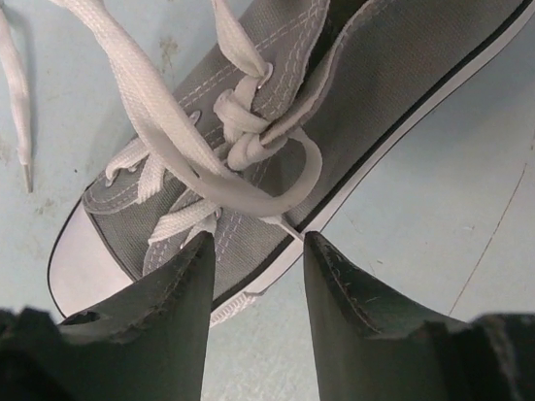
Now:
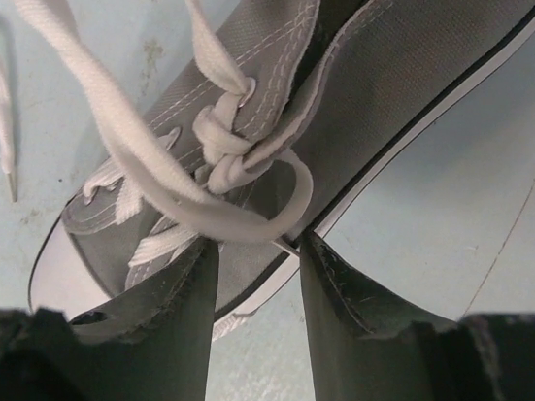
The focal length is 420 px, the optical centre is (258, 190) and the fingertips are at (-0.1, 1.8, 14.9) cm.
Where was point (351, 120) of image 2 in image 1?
[358, 104]
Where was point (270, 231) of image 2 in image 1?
[280, 205]
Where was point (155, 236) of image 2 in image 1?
[175, 213]
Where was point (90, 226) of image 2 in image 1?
[112, 206]
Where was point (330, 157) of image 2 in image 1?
[337, 140]
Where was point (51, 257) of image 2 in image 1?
[71, 239]
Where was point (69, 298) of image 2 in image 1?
[89, 279]
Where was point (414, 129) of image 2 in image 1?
[415, 114]
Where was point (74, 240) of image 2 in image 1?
[94, 220]
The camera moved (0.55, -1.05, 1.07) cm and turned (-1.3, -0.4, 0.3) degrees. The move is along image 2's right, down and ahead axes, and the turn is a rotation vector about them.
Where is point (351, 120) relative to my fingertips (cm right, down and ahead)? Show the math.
Same point in image 1: (358, 104)
Lens distortion: small
With the camera's turn undone = (358, 104) rotated by (1.3, 0.4, -0.3) degrees = (361, 93)
Parallax in y = 93 - 120 = -27 px
Pixels from centre = 93 - 190 = -97 px
Depth = (focal length * move down - pixels from centre * move ahead) / parallax = (420 * (-1.05) - (-97) * 1.07) / (-27) = (-441 - (-103.79)) / (-27) = -337.21 / (-27) = 12.5 cm
Right of the camera = (x - centre x) * depth / focal length = (351 - 258) * 12.5 / 420 = 2.8 cm
Down from the camera = (y - centre y) * depth / focal length = (120 - 190) * 12.5 / 420 = -2.1 cm
From the fingertips = (right, down, depth) - fingertips = (2.8, -2.1, 12.5) - (-0.1, 1.8, 14.9) = (2.9, -3.9, -2.4) cm
Between the fingers? no
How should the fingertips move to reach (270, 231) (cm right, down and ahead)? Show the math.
Same point in image 1: (280, 205)
Lens distortion: small
With the camera's turn undone = (280, 205) rotated by (1.3, 0.4, -0.3) degrees = (283, 195)
Parallax in y = 195 - 231 = -36 px
Pixels from centre = 195 - 190 = 5 px
Depth = (focal length * move down - pixels from centre * move ahead) / parallax = (420 * (-1.05) - 5 * 1.07) / (-36) = (-441 - 5.35) / (-36) = -446.35 / (-36) = 12.4 cm
Right of the camera = (x - centre x) * depth / focal length = (270 - 258) * 12.4 / 420 = 0.4 cm
Down from the camera = (y - centre y) * depth / focal length = (231 - 190) * 12.4 / 420 = 1.2 cm
From the fingertips = (right, down, depth) - fingertips = (0.4, 1.2, 12.4) - (-0.1, 1.8, 14.9) = (0.5, -0.6, -2.5) cm
Between the fingers? no
